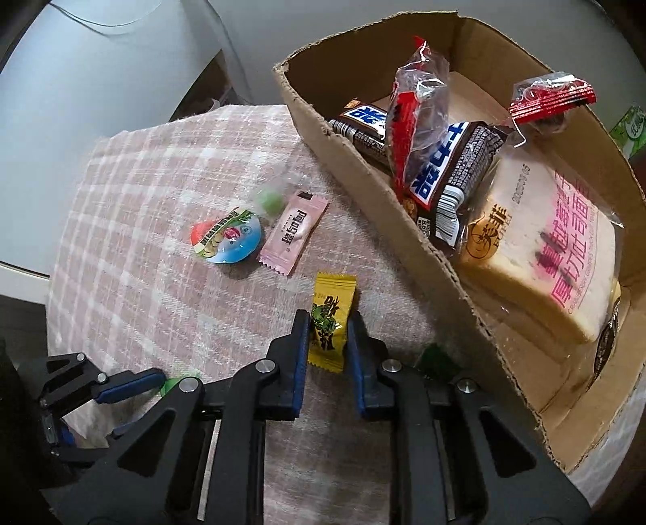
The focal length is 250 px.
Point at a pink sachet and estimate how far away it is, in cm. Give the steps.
Location: (281, 250)
Edge pixels: (271, 268), (312, 194)
Size in the image = √((312 - 271)² + (268 - 194)²) = 85 px
Actual size ≈ 4.1 cm
Depth = focal length × actual size / size in the image = 250 × 4.1 / 85 = 12.1 cm
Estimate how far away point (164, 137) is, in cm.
15.3
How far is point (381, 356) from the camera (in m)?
0.085
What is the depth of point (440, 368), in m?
0.095
